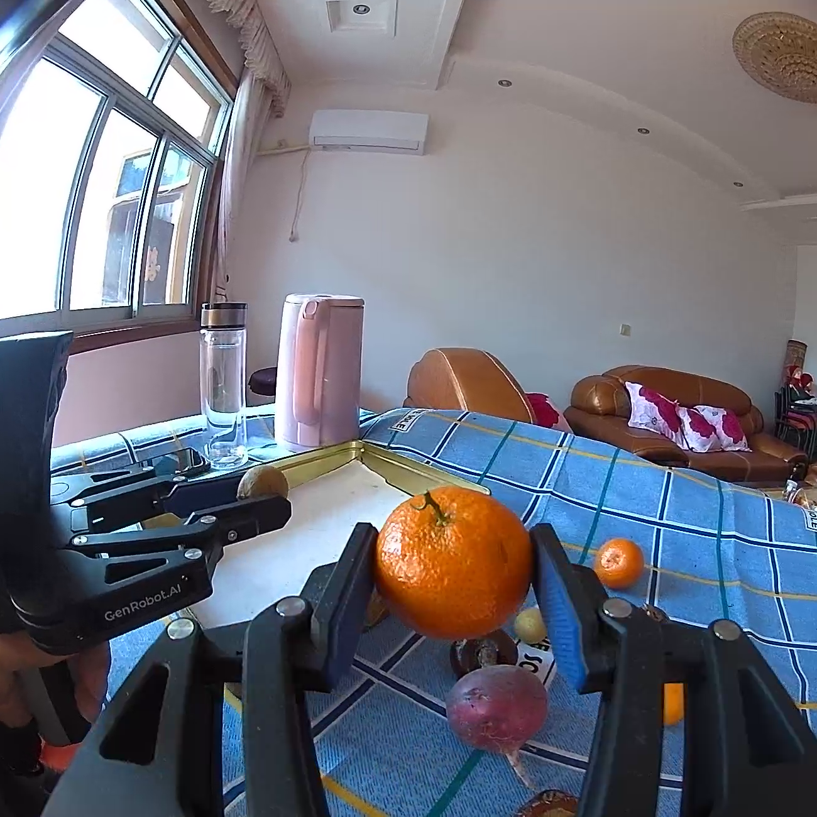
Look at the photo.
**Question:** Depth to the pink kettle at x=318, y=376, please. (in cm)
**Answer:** 48.0 centimeters

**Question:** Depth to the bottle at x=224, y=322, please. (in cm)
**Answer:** 40.3 centimeters

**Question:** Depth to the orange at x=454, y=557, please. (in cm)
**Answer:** 9.3 centimeters

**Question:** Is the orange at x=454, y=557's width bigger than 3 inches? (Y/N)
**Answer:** N

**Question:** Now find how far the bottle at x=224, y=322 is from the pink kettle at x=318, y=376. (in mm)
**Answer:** 146 millimeters

